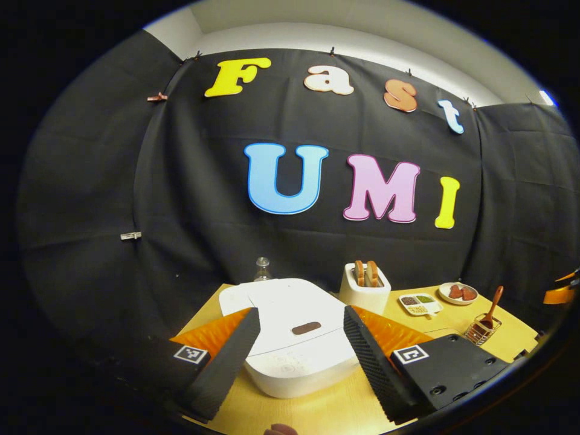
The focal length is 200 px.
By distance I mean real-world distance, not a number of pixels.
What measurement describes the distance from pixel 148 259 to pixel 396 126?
1.316 m

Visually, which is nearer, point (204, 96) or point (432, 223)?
point (204, 96)

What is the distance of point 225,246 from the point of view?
2.440 ft

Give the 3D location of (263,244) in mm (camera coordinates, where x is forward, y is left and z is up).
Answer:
(747, 104, -119)

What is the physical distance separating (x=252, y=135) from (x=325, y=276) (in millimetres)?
722

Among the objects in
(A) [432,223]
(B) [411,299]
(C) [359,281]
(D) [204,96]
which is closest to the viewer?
(C) [359,281]

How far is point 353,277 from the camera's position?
535mm

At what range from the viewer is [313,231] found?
0.747m

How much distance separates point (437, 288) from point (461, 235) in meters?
0.402

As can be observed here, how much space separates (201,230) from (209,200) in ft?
0.474

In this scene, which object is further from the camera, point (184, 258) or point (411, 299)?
point (184, 258)

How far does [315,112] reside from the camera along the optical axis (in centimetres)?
69.0

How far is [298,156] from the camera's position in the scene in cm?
71.2

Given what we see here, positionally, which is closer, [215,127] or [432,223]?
[215,127]

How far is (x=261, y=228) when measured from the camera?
0.740 m

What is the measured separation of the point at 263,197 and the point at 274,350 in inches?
23.71

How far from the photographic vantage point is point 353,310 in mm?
129

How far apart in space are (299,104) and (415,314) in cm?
100.8

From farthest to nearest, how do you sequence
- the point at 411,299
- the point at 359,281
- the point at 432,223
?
the point at 432,223
the point at 411,299
the point at 359,281

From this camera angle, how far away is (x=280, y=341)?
0.225 m

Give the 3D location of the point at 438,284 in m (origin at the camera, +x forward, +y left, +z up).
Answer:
(0.797, -0.837, -0.429)

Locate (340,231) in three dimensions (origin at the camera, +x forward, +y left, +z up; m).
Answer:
(0.750, -0.201, -0.064)

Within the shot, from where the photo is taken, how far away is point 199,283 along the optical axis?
767 mm
